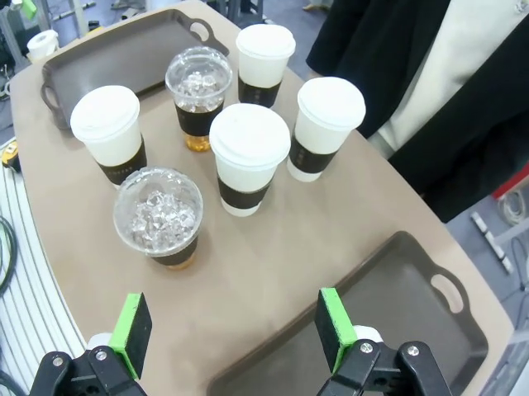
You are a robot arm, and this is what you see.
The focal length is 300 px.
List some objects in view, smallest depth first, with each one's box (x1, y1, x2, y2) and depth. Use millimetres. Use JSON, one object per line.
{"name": "clear plastic iced cup", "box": [113, 167, 203, 269], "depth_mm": 275}
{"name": "white paper coffee cup", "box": [70, 86, 146, 185], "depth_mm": 300}
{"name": "white paper coffee cup", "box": [210, 104, 290, 217], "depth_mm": 307}
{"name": "white paper coffee cup", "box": [287, 78, 366, 182], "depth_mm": 350}
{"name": "clear plastic iced cup", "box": [165, 46, 232, 152], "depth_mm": 351}
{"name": "white paper coffee cup", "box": [236, 24, 296, 107], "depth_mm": 391}
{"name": "brown serving tray", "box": [207, 232, 488, 396], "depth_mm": 424}
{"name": "yellow tape measure", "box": [2, 140, 21, 172], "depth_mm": 546}
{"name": "brown serving tray", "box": [41, 9, 229, 130], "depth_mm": 586}

